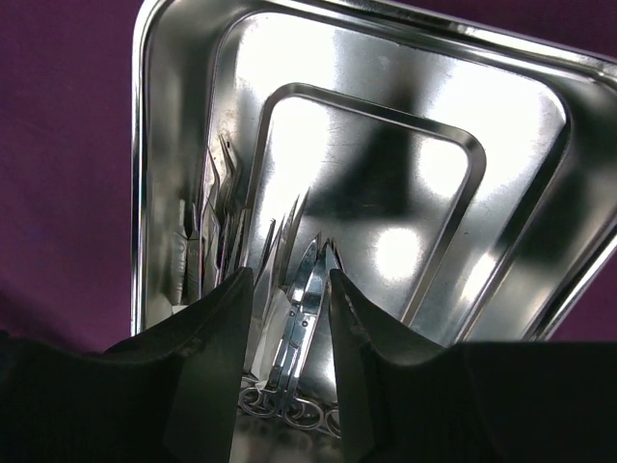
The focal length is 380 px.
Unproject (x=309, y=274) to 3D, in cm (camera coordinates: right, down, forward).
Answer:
(0.2, 2.3, 18.7)

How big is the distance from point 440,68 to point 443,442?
135mm

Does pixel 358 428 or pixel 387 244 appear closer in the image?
pixel 358 428

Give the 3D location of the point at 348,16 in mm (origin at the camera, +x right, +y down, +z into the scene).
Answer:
(16, -78, 137)

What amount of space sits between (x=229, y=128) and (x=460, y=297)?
132 mm

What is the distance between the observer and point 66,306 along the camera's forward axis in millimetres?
245

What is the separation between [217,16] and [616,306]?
204mm

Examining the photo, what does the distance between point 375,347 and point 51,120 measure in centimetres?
19.9

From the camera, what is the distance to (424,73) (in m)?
0.140

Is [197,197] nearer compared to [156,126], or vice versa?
[156,126]

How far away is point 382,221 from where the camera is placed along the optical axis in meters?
0.169

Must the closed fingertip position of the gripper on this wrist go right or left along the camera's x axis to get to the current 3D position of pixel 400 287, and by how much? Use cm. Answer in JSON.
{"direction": "right", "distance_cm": 5.2}

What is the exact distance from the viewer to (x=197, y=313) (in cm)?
9.7

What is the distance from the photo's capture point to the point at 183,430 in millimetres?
67

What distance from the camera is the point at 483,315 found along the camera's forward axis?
17.6cm

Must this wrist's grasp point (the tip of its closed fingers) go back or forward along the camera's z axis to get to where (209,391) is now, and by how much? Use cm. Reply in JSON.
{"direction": "back", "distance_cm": 6.6}

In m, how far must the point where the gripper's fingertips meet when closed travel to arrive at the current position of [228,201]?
0.056

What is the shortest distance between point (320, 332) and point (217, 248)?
70 millimetres

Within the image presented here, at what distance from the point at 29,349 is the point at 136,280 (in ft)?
0.455

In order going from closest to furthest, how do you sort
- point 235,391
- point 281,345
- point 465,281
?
point 235,391 → point 465,281 → point 281,345

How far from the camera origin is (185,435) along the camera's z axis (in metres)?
0.068

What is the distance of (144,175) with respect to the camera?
0.470 ft

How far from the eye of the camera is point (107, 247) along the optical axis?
0.216m

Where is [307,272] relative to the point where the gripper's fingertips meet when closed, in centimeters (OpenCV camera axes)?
(0.7, 0.2, 3.8)

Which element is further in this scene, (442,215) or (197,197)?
(197,197)

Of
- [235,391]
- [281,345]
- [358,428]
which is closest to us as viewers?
[358,428]

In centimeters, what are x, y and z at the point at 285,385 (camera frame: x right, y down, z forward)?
(-1.2, 9.2, 22.0)
